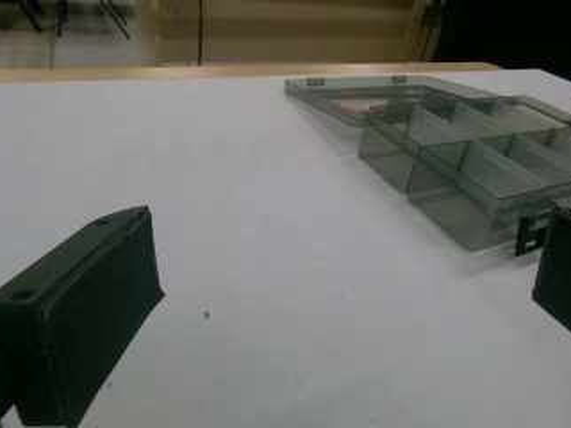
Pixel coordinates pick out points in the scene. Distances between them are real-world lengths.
As the crow flies, the spot at [443, 275] to the spot at [507, 327] is 4.0 centimetres.
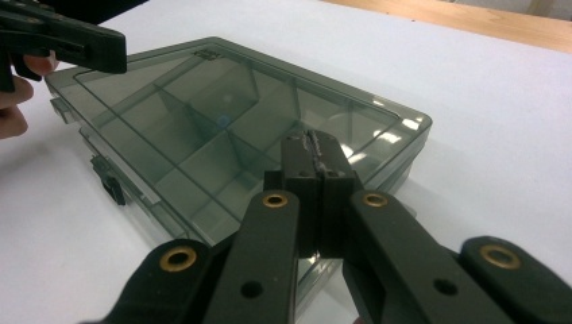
As the crow flies, the spot at [72, 54] to the spot at [436, 91] is 26.2 centimetres.
